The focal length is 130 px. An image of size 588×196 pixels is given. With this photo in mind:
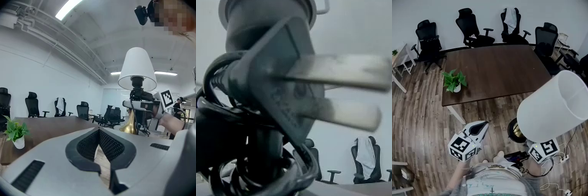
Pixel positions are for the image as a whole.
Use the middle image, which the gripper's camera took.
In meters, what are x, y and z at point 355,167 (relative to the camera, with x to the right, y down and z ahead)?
(1.073, 1.126, 1.953)

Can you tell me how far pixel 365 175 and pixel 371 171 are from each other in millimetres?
110

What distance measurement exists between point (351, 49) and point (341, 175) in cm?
232.0

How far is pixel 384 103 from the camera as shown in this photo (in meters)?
2.156

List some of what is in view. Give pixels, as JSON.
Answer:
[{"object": "white-shaded brass lamp", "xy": [260, 12]}]

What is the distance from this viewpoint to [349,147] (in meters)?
2.094

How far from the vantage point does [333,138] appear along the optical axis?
2.217 m

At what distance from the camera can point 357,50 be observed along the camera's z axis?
2458 millimetres

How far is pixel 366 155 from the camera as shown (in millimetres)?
1859

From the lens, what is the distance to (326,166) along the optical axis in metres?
2.085

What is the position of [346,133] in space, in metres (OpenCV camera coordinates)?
(0.922, 0.607, 2.182)

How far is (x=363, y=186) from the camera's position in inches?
36.45

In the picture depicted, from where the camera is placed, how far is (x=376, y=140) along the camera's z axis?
2.010 metres

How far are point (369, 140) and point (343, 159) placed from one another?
52.7cm
